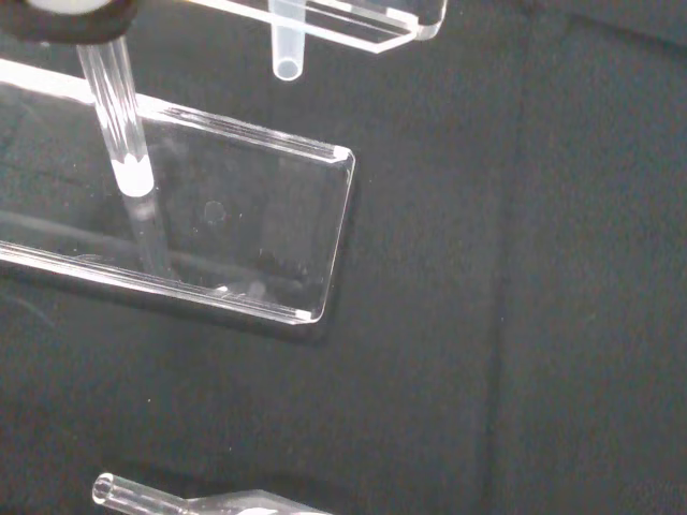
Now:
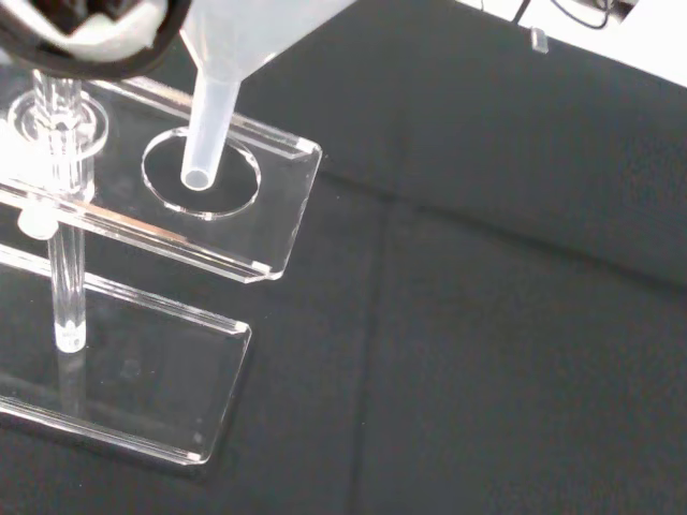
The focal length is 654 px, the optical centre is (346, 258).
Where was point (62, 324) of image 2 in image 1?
[120, 159]
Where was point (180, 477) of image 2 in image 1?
[290, 340]
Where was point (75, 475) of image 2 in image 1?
[166, 344]
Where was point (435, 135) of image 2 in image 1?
out of view
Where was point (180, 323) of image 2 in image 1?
[266, 153]
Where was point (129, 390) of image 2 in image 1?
[215, 238]
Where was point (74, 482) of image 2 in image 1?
[166, 351]
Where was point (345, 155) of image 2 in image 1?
out of view
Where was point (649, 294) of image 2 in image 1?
out of view
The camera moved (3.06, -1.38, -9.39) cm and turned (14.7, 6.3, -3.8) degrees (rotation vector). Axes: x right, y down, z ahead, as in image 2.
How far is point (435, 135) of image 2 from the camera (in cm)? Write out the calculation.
Same point in image 1: out of view, so can't triangulate
Depth by eye ≈ 63.3 cm
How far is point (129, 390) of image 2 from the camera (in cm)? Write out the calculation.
Same point in image 1: (215, 238)
Lens distortion: small
With the camera's turn undone = (215, 238) rotated by (-14.7, -6.3, 3.8) degrees = (130, 399)
Disparity in y = 399 − 390 = 9 px, too small to triangulate
Depth by eye ≈ 39.4 cm
